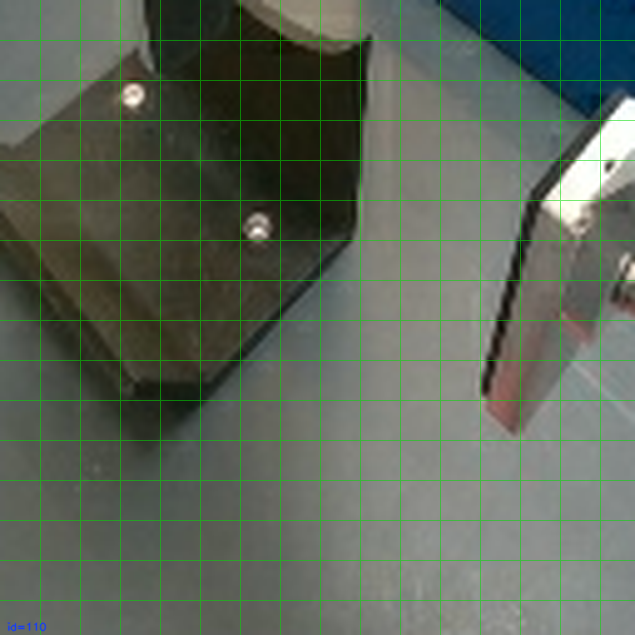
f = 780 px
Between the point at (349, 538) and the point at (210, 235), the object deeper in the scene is the point at (210, 235).
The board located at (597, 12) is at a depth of 0.311 m.
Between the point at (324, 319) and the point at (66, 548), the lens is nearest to the point at (66, 548).
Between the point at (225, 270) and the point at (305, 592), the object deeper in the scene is the point at (225, 270).
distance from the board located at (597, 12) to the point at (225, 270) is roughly 0.167 m
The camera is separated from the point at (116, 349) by 0.237 m.
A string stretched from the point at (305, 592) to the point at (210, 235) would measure 0.109 m.
